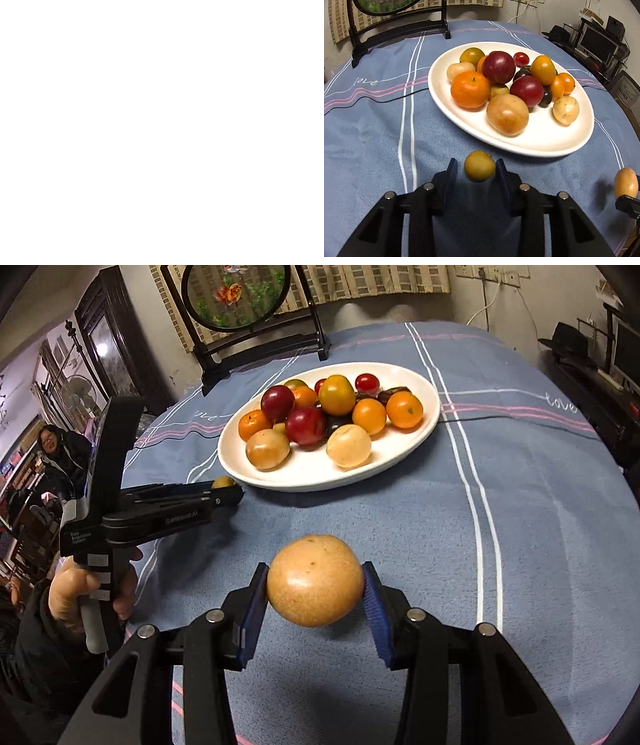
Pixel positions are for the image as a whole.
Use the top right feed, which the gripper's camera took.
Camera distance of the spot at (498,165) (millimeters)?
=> 109
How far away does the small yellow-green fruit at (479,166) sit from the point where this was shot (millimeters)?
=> 108
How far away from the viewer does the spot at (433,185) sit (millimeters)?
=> 78
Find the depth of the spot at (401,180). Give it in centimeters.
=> 10.2
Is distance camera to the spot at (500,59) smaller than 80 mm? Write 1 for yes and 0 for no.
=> 0
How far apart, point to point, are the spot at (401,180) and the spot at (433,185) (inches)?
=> 2.0
